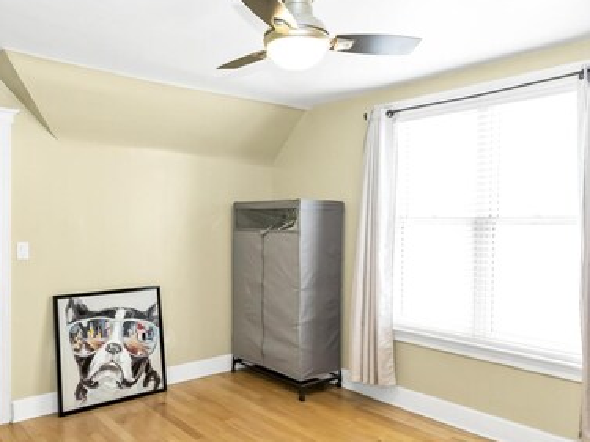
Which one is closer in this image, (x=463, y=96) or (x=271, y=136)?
(x=463, y=96)

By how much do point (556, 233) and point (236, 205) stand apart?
249 cm

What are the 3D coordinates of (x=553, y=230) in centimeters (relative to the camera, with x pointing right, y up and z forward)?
(153, -6, 337)

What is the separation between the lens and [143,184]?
13.3ft

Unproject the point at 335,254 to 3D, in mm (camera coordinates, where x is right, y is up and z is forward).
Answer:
(319, -279, 4358)

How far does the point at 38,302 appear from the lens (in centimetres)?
338

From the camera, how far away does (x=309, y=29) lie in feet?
6.66

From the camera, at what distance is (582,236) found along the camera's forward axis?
122 inches

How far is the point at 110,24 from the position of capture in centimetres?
255

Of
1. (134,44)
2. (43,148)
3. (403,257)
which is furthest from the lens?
(403,257)

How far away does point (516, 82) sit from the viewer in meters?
3.45

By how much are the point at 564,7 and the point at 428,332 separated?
7.32 feet

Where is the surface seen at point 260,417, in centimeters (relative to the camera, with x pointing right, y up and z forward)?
(-26, -141, 362)

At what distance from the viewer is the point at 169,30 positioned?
269 cm

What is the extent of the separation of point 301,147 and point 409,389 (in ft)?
7.41

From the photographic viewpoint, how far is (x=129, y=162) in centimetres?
396

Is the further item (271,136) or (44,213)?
(271,136)

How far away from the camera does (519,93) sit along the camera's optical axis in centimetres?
345

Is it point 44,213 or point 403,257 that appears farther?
point 403,257

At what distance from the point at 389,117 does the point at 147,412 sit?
2.87 meters

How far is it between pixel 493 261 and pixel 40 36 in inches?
125

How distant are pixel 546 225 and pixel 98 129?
3083 millimetres

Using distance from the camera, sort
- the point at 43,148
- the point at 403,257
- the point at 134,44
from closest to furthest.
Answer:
the point at 134,44 → the point at 43,148 → the point at 403,257
